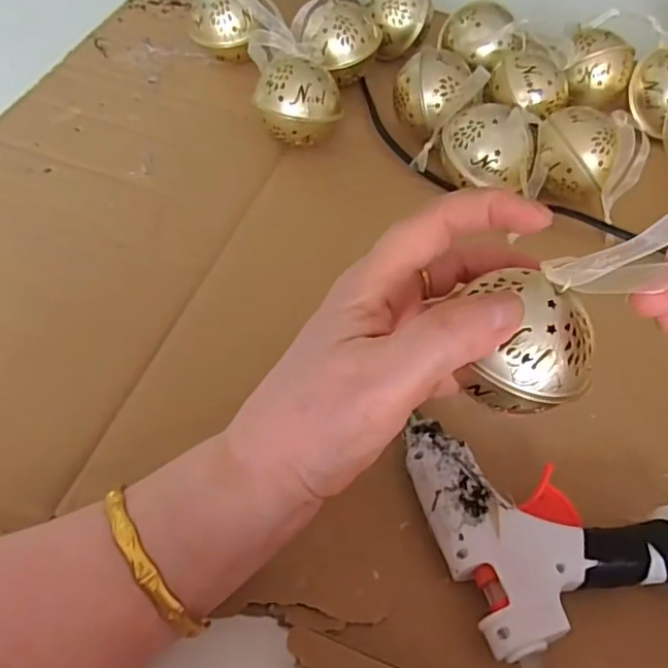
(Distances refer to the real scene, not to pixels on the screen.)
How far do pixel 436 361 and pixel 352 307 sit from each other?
0.037 m

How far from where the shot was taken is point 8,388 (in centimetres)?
31.4

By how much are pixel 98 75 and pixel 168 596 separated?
1.287 ft

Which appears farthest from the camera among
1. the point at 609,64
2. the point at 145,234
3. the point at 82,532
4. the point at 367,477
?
the point at 609,64

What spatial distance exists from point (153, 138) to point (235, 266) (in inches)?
4.80

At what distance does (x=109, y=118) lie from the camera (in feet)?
1.424

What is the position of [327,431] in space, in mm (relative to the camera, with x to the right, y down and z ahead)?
(-2, 32, 203)

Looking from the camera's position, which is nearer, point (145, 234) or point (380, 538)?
point (380, 538)

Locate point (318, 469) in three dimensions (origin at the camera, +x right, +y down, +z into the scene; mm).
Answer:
(-5, 46, 212)

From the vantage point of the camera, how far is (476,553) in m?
0.256

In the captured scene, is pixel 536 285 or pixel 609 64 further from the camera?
pixel 609 64

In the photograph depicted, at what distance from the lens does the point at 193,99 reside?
0.446 m

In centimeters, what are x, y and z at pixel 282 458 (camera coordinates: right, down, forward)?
(-1.7, 4.2, 21.1)

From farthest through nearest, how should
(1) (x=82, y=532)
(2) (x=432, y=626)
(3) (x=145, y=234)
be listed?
(3) (x=145, y=234)
(2) (x=432, y=626)
(1) (x=82, y=532)

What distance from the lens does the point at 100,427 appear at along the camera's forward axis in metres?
0.307

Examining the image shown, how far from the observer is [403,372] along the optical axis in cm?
19.7

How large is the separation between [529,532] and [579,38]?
1.120ft

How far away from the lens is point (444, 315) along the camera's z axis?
7.85 inches

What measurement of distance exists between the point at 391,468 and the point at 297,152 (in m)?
0.230

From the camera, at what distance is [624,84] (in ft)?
1.413

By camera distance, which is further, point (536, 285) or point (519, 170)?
point (519, 170)

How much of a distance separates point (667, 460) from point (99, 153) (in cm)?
38.3

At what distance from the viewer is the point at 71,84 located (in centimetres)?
45.2
